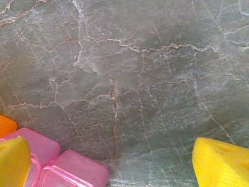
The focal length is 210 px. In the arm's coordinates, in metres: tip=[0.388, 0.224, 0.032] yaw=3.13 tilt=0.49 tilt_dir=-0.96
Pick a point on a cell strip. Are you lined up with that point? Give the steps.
Cell strip: pixel (73, 176)
Going straight down, the gripper lands at: (119, 137)
Gap right in the picture: about -0.016 m
Gap up in the picture: about -0.012 m
Picture right, in the arm's axes = (cos(yaw), sin(yaw)) = (cos(3.13), sin(3.13)) = (-1.000, 0.012)
Picture up, in the arm's axes = (-sin(yaw), cos(yaw)) = (-0.012, -1.000)
Move = gap right * picture right + gap up * picture up = -0.016 * (-1.000, 0.012) + (-0.012) * (-0.012, -1.000) = (0.016, 0.012) m
New position = tip + move = (0.388, 0.224) + (0.016, 0.012) = (0.404, 0.236) m
Distance to move = sqrt(0.016^2 + 0.012^2) = 0.02000 m
Lined up (within 0.02 m)? 0.02000 >= 0.02, so no
